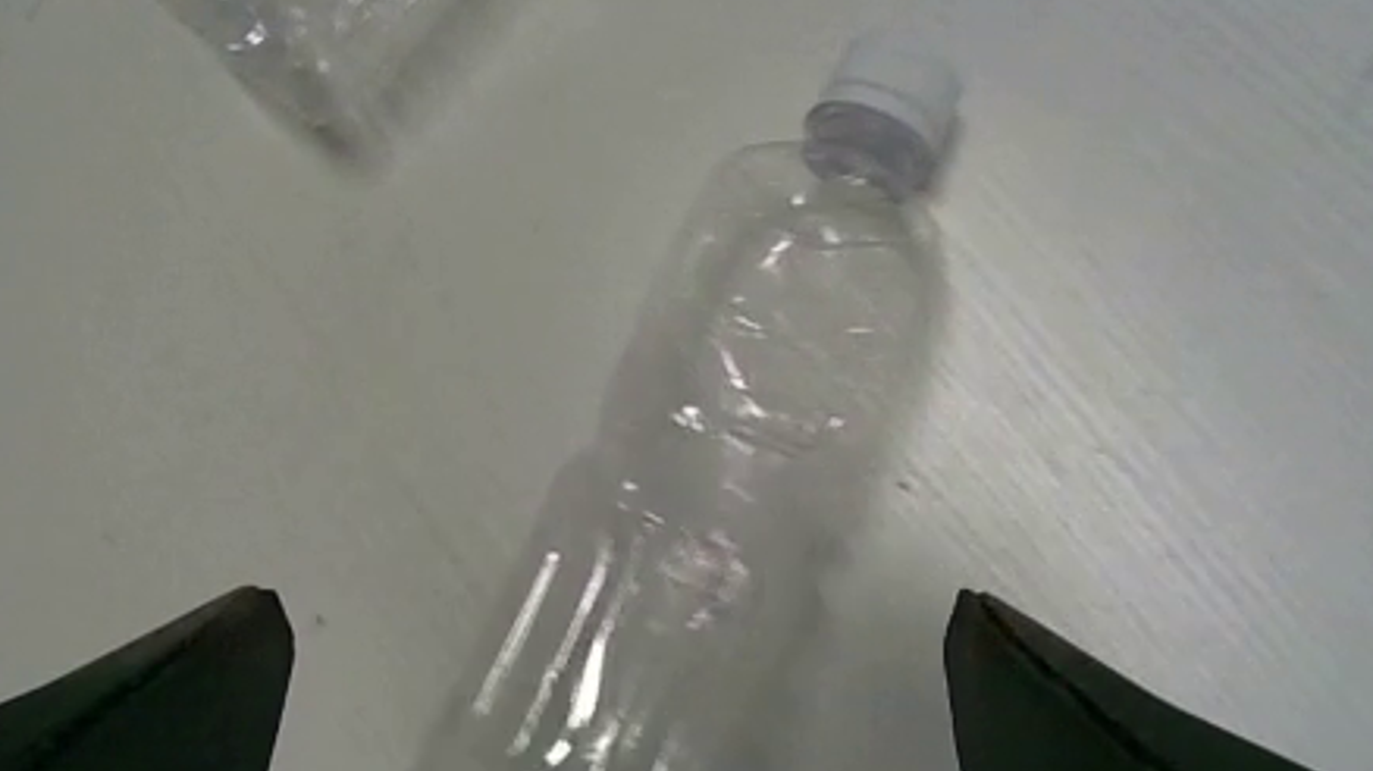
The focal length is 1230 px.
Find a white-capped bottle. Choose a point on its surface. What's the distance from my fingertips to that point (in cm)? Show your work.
Where the fingertips would meet: at (616, 619), depth ≈ 14.9 cm
White-capped bottle: at (650, 618), depth ≈ 31.1 cm
Forward = object depth - fingertip depth = 31.1 - 14.9 = 16.2 cm
Right of the fingertips ≈ 0.2 cm
Down from the fingertips ≈ 1.8 cm
Straight-line distance = sqrt(forward^2 + right^2 + down^2) = sqrt(16.2^2 + 0.2^2 + 1.8^2) = 16.3 cm
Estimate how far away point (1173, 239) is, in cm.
28.9
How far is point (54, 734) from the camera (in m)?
0.096
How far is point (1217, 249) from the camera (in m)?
0.286
